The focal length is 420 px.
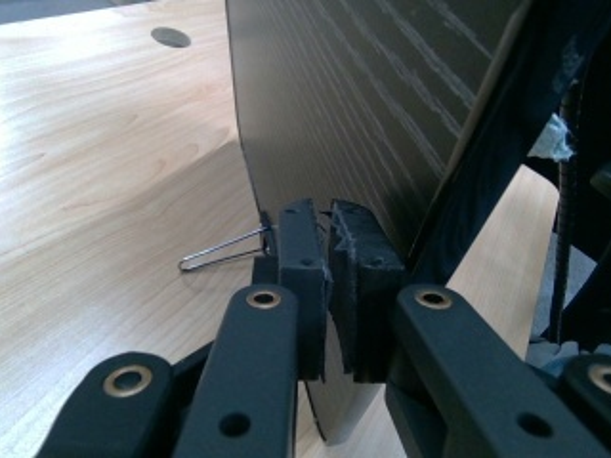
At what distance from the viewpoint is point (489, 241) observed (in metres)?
0.457

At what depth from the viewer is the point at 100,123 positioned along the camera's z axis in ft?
1.203

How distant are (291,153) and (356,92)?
0.358 ft

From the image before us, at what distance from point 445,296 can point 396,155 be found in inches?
1.34

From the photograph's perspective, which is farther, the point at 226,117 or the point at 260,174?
the point at 226,117

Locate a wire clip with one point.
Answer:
[220,252]

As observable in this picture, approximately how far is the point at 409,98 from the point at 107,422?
0.078m

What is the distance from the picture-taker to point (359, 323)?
0.085 m

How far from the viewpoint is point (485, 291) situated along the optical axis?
404 millimetres

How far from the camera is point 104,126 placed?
36.4 cm

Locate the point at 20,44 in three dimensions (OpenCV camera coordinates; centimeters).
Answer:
(-28.8, -18.6, 39.8)

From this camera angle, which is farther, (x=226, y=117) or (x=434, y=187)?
(x=226, y=117)

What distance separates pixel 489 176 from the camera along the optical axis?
2.91 inches

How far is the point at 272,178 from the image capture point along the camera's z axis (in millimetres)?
290

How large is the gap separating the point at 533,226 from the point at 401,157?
48.9 centimetres

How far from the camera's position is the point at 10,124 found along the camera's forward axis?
1.075 feet

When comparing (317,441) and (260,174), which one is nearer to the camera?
(317,441)

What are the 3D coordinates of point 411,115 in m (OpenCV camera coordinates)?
(0.021, -0.023, 0.086)
